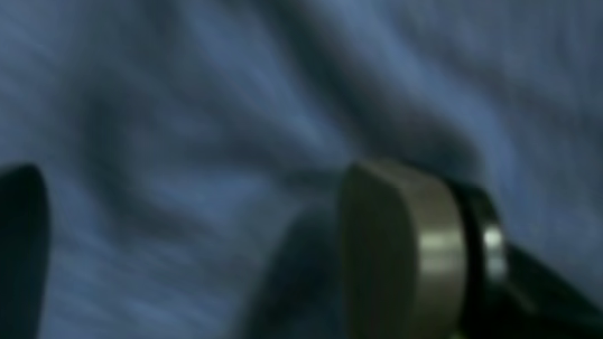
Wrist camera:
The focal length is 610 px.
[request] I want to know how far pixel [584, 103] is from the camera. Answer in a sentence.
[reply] The camera sees pixel [584, 103] at a depth of 17.2 cm.
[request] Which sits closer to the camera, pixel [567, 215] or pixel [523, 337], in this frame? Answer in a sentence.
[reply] Of pixel [567, 215] and pixel [523, 337], the camera is closer to pixel [523, 337].
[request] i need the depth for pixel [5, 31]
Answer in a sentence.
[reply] The camera sees pixel [5, 31] at a depth of 15.5 cm.
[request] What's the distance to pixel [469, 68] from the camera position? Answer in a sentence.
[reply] Pixel [469, 68] sits 16.9 cm from the camera.
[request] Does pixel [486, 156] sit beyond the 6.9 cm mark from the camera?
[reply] yes
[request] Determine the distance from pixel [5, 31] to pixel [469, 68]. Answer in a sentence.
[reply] The estimated distance from pixel [469, 68] to pixel [5, 31] is 12.1 cm.
